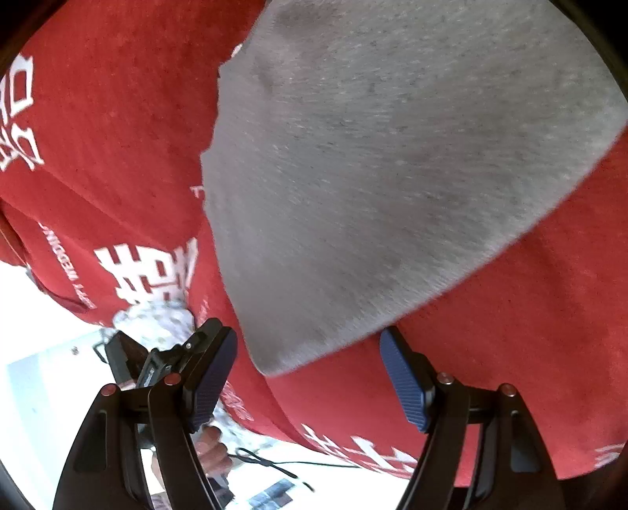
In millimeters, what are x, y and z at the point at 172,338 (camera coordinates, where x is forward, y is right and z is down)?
(586, -389, 209)

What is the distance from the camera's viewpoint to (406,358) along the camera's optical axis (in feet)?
0.275

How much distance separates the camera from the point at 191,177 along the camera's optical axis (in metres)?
0.330

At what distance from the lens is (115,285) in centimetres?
47.9

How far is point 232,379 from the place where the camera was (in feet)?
1.608

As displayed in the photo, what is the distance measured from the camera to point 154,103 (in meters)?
0.190

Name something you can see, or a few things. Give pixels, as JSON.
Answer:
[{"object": "pale floor", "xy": [51, 377]}]

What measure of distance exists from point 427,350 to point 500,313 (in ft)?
0.137

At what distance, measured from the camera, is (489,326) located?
0.252 feet

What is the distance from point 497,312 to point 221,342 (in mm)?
120

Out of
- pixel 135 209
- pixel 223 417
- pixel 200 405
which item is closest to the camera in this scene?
pixel 200 405

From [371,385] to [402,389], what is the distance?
2.75 inches

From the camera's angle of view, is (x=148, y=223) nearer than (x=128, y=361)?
No

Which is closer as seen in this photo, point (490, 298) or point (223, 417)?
point (490, 298)

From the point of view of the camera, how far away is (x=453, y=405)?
0.179ft

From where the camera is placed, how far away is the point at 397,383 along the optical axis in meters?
0.090

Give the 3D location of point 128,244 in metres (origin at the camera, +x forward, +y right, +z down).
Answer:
(0.386, -0.366, -0.044)

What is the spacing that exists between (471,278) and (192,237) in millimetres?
498
